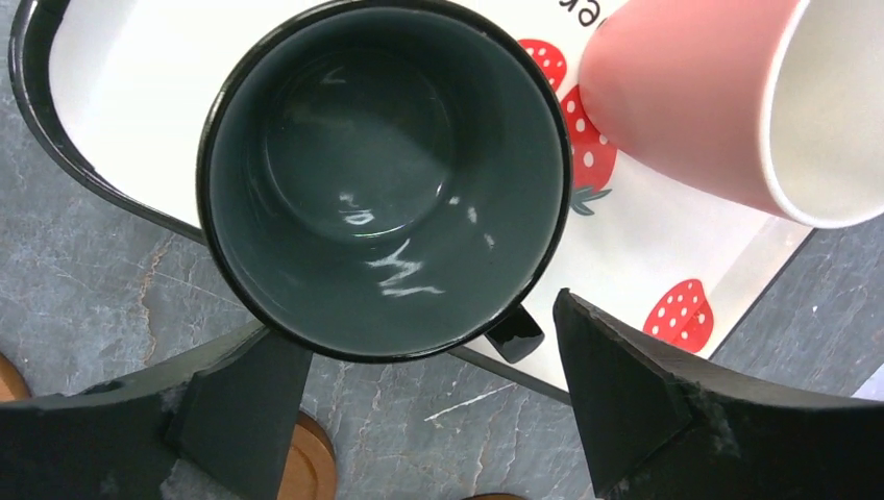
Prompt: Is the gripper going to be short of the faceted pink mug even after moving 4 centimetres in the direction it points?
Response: No.

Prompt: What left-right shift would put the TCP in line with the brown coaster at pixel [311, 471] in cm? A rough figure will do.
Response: 7 centimetres left.

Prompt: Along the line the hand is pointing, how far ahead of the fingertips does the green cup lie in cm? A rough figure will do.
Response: Around 5 centimetres.

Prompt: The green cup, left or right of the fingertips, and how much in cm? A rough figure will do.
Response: 2 centimetres left.

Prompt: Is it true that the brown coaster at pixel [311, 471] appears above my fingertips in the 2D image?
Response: No.

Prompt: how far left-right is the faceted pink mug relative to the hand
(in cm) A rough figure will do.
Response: 8 centimetres right.

